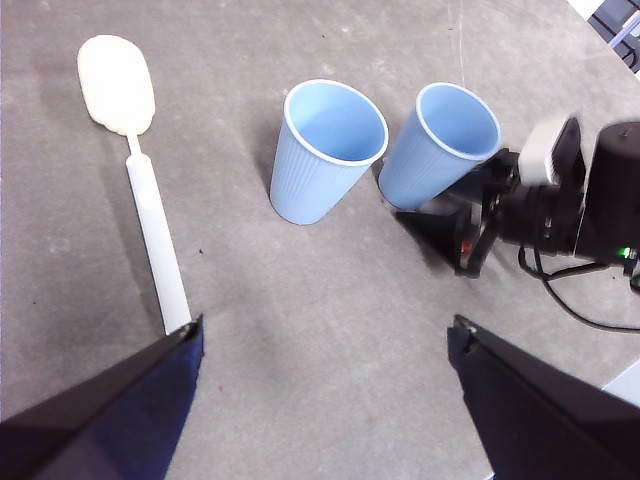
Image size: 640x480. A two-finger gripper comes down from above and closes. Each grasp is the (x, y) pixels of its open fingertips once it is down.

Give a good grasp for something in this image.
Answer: [[101, 147], [163, 146]]

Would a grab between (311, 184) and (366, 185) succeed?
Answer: No

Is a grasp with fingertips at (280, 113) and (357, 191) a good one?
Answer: Yes

